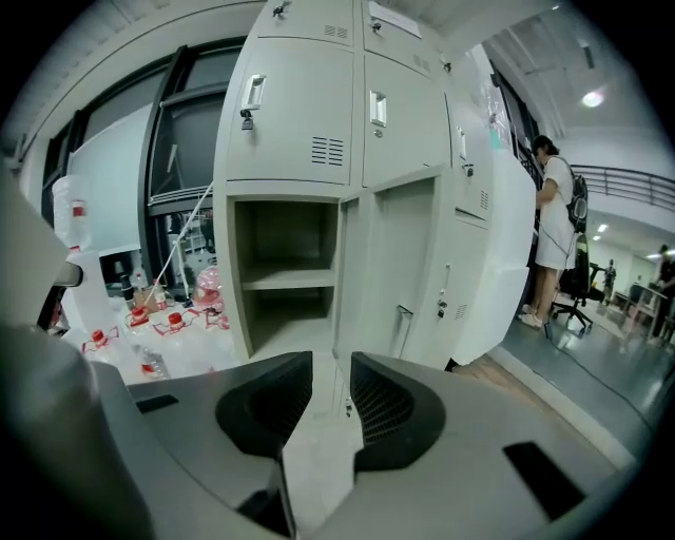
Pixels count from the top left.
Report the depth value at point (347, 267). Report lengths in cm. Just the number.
35.0

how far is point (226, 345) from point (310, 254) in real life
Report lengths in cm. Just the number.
54.3

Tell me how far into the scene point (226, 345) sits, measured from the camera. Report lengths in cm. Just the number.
54.6

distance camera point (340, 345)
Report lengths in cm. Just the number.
41.7

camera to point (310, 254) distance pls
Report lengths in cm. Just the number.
75.4

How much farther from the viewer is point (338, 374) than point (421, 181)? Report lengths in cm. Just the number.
33.6

